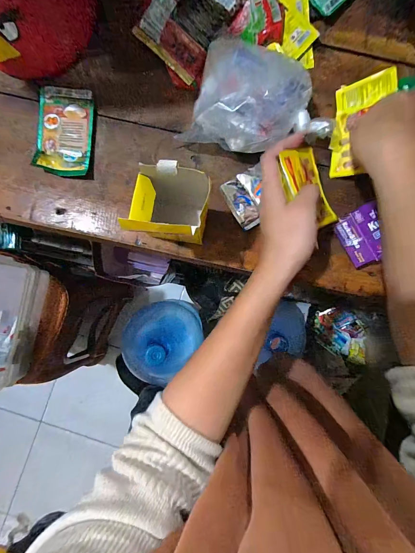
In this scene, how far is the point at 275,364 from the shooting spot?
516mm

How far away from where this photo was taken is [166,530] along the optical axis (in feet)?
0.65

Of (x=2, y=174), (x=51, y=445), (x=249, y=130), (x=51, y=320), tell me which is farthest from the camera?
(x=51, y=445)

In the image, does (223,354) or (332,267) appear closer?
(223,354)

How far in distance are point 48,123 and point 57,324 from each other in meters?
0.50

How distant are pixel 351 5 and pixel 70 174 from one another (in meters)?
0.39

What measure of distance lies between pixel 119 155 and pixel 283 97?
0.19 metres

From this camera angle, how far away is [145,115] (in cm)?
31.9

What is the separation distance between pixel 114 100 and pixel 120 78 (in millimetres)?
28

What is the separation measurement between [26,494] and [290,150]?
1.69 m

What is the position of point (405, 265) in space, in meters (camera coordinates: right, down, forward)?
(0.172, -0.009, 0.232)

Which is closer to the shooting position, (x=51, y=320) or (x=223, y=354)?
(x=223, y=354)

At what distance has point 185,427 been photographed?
253mm

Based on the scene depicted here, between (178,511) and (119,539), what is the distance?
0.166ft

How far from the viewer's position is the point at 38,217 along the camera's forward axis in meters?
0.31

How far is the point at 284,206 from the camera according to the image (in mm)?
233

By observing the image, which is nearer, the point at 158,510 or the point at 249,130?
the point at 158,510

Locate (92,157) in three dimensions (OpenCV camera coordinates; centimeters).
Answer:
(-13.4, -13.9, 31.0)

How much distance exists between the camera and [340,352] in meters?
1.05

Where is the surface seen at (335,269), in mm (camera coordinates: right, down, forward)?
(152, -8, 315)

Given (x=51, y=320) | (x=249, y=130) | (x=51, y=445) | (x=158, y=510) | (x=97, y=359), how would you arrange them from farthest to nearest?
(x=51, y=445) → (x=97, y=359) → (x=51, y=320) → (x=249, y=130) → (x=158, y=510)

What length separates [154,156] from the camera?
1.039 ft

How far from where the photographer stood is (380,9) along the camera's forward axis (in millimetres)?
326
